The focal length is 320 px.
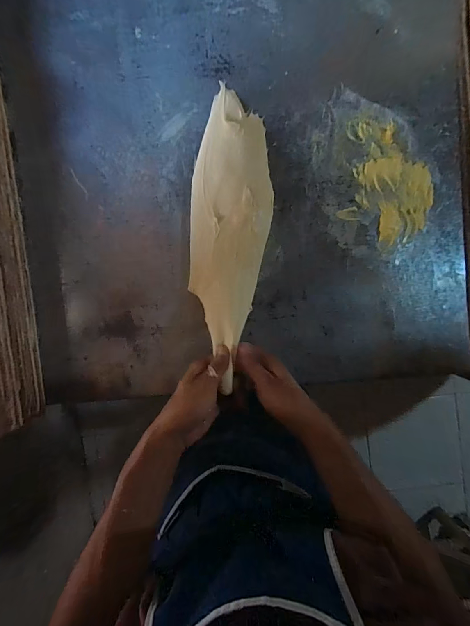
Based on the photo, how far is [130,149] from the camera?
0.484 metres

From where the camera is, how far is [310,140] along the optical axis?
485mm

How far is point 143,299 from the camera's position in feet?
1.645

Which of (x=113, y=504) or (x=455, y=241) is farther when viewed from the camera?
(x=455, y=241)

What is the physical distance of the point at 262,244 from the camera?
0.481 m

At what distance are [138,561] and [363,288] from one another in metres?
0.447

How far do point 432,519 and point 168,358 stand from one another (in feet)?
5.344

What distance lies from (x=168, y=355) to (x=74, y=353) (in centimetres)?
14.8

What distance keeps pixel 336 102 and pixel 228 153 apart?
0.181 m

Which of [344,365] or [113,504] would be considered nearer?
[113,504]

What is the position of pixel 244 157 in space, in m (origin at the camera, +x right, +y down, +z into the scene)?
(0.013, -0.226, 0.469)

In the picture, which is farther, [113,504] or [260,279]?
[260,279]

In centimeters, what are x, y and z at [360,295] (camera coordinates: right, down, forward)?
(19.1, -2.6, 49.2)

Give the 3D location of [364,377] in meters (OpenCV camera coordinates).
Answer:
(0.204, 0.103, 0.508)

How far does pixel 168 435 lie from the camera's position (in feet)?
1.179

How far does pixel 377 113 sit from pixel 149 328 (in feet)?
1.557

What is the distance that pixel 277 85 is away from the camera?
0.486 meters

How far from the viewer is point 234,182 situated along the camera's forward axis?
46.3 centimetres

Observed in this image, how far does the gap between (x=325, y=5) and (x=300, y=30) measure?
4.8 centimetres

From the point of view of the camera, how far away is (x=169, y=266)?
1.634 feet

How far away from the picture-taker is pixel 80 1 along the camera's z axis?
475 millimetres
